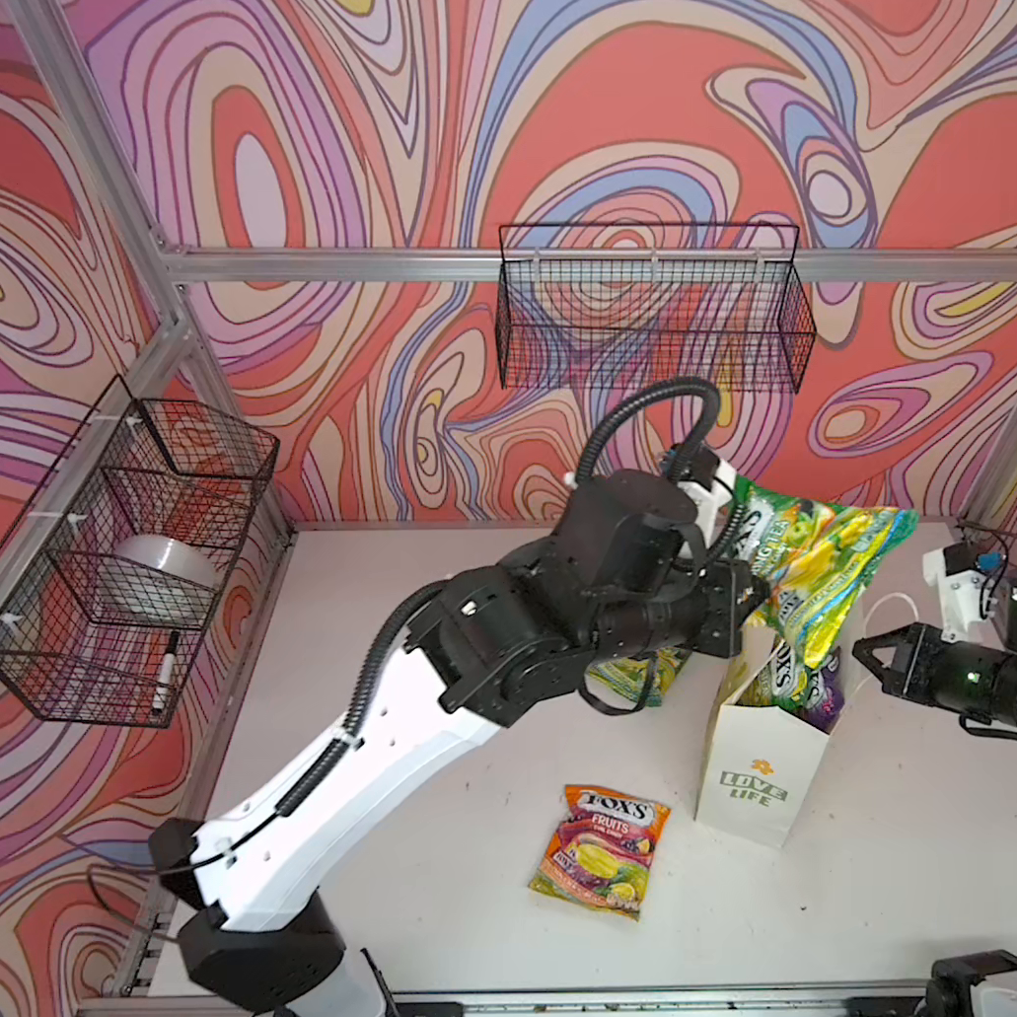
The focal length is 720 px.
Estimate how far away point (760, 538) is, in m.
0.57
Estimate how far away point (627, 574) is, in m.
0.42
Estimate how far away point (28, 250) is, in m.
0.72
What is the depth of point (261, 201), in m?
0.87
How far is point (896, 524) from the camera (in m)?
0.53
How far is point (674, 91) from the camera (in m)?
0.81
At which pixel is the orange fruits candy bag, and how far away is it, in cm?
(601, 845), 84.8 cm
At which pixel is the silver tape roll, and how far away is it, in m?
(173, 554), 0.750 m
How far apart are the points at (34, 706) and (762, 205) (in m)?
0.97
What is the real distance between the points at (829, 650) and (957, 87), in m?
0.71
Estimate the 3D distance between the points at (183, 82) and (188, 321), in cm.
27.4
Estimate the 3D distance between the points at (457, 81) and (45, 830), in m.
0.91
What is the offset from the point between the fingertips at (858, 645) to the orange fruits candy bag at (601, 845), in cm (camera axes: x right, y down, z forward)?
-25.3, 24.4, 13.4
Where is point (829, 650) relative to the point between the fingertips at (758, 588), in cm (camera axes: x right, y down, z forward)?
3.6, 4.6, -6.8
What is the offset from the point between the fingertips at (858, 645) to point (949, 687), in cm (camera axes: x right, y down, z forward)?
3.4, 2.6, -11.4
